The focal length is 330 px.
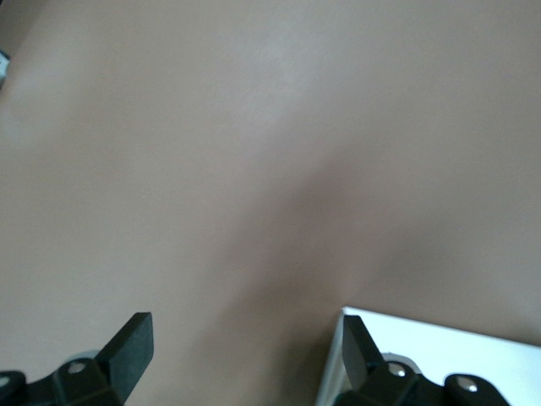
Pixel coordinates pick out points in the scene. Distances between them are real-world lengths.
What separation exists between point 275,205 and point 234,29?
0.231m

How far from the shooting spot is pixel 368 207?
1.490 feet

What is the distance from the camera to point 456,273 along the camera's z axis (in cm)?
47.6

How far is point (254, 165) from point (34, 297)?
41.0 cm

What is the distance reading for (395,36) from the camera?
395 millimetres

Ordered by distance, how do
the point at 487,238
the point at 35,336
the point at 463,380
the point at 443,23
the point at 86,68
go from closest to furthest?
the point at 463,380 < the point at 443,23 < the point at 86,68 < the point at 487,238 < the point at 35,336

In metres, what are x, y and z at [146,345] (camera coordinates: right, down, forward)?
(-0.056, 0.063, 0.145)

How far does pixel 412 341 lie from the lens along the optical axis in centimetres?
46.5

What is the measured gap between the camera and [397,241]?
466mm

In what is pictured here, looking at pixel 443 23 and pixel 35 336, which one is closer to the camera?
pixel 443 23

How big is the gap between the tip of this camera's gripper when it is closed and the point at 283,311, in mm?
357

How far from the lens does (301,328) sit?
510 millimetres

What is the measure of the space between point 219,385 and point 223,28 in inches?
21.29

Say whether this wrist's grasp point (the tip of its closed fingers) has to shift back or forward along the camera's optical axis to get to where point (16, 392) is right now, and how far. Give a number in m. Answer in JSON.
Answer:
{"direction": "back", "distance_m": 0.066}

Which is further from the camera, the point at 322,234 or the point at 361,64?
the point at 322,234

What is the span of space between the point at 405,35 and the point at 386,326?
15.48 inches

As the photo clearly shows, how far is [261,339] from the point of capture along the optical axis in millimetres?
518

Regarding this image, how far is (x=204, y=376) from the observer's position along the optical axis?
54.1 centimetres

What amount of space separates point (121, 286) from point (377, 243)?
1.283 feet

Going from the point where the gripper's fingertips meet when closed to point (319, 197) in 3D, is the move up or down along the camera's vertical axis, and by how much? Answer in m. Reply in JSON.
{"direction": "up", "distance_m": 0.069}

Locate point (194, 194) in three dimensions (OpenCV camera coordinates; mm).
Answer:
(-109, -13, 459)

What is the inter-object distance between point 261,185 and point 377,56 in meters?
0.220

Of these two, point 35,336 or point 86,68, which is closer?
point 86,68

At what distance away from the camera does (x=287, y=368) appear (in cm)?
53.1

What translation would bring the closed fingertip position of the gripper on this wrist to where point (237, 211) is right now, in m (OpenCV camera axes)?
(-0.039, -0.049, 0.299)

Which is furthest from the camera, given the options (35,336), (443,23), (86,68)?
(35,336)

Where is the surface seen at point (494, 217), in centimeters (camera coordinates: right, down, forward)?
(30.9, 1.9, 45.1)
